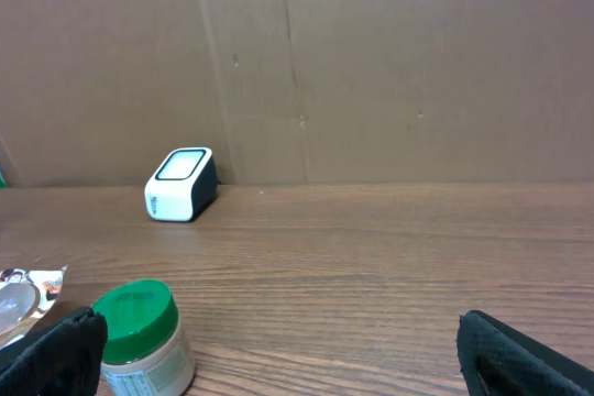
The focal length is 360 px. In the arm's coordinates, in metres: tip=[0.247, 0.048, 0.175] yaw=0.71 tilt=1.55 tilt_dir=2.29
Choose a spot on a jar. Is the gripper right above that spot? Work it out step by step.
Jar: at (149, 363)
Spot straight below the gripper: below the image
Gap right in the image ≈ -0.120 m
Gap up in the image ≈ 0.110 m
Image right, in the arm's axes = (cos(yaw), sin(yaw)) = (cos(0.71), sin(0.71)) = (0.758, 0.652)
Image up, in the arm's axes = (-sin(yaw), cos(yaw)) = (-0.652, 0.758)
Move = gap right · image right + gap up · image up = -0.120 · (0.758, 0.652) + 0.110 · (-0.652, 0.758) = (-0.163, 0.005) m
New position = tip + move = (0.247, 0.048) + (-0.163, 0.005) = (0.084, 0.053) m
Distance to move = √((-0.163)² + 0.005²) = 0.163 m
Lined up (within 0.02 m)? 0.163 ≥ 0.02, so no
